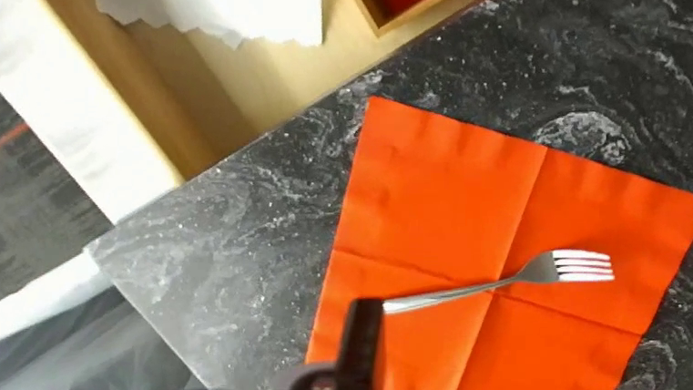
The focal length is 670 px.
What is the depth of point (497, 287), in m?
0.515
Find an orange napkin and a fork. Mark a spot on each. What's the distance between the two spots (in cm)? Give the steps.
Orange napkin: at (468, 199), depth ≈ 48.5 cm
Fork: at (565, 265), depth ≈ 50.1 cm
Difference across the image ≈ 8.8 cm
Depth difference = 50.1 - 48.5 = 1.6 cm
Straight-line distance = √(difference across the image² + depth difference²) = √(8.8² + 1.6²) = 8.9 cm
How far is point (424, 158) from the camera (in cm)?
47.2
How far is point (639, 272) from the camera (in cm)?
50.4
